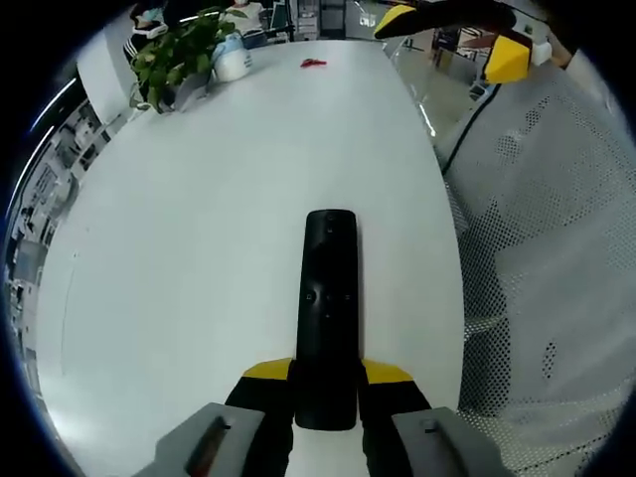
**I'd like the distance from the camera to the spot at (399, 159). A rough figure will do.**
Approx. 0.20 m.

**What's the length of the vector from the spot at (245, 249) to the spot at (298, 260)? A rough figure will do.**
Approx. 0.05 m.

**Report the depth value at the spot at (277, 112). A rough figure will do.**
Approx. 0.26 m.

